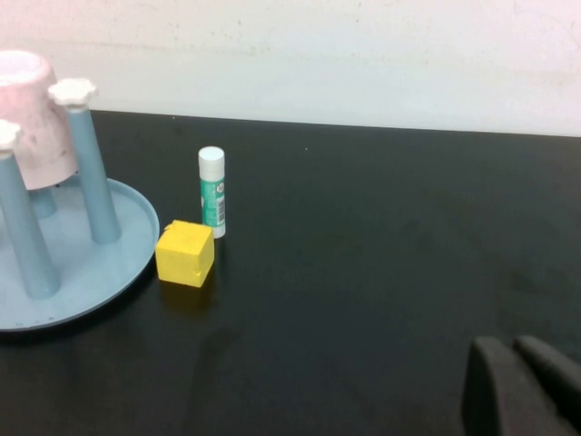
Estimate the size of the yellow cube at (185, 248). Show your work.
Physical span ≈ 3.9 cm
Edges: (179, 282), (190, 223)
Apparent span = √((190 − 179)² + (282 − 223)²) = 60 px
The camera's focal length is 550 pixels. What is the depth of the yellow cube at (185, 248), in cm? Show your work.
Distance = focal length × physical span ÷ apparent span = 550 × 3.9 ÷ 60 = 35.8 cm
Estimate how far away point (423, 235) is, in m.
0.41
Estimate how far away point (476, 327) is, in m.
0.35
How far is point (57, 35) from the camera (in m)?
0.48
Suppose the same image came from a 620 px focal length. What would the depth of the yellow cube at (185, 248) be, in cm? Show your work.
Distance = focal length × physical span ÷ apparent span = 620 × 3.9 ÷ 60 = 40.3 cm
